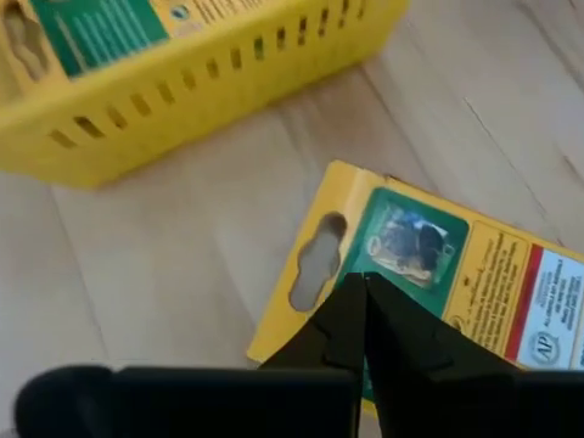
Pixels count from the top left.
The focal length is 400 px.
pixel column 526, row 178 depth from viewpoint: 143 millimeters
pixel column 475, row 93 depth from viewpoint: 154 millimeters
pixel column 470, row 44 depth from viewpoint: 161 millimeters
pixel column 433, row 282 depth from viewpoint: 122 millimeters
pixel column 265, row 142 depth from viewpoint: 150 millimeters
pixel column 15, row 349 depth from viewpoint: 131 millimeters
